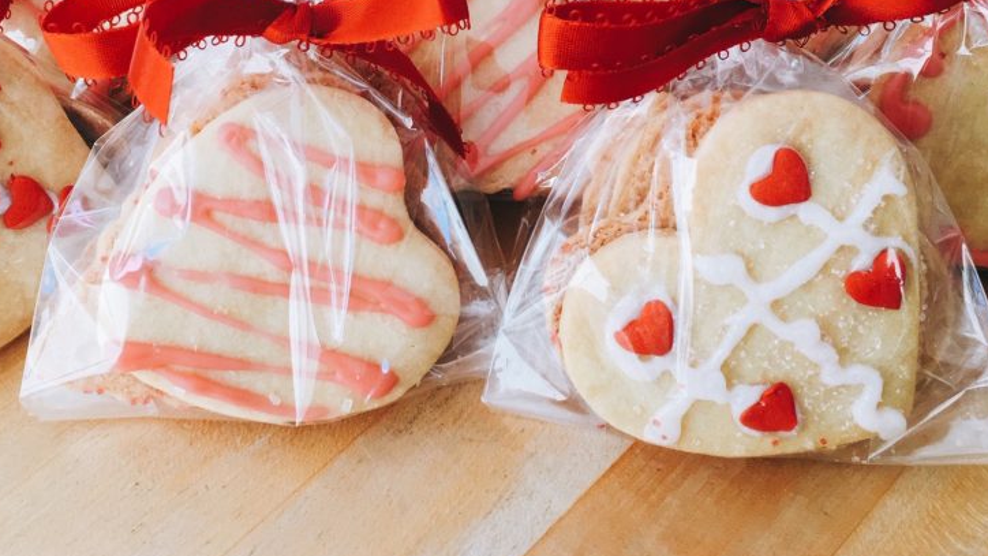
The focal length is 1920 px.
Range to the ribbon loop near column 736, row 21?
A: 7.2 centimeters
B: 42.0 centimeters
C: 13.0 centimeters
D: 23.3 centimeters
B
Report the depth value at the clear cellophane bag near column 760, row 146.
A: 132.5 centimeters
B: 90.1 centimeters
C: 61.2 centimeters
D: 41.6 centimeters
D
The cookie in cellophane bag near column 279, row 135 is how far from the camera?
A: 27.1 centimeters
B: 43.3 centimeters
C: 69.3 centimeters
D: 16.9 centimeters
B
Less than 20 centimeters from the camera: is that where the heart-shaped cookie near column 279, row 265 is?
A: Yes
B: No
B
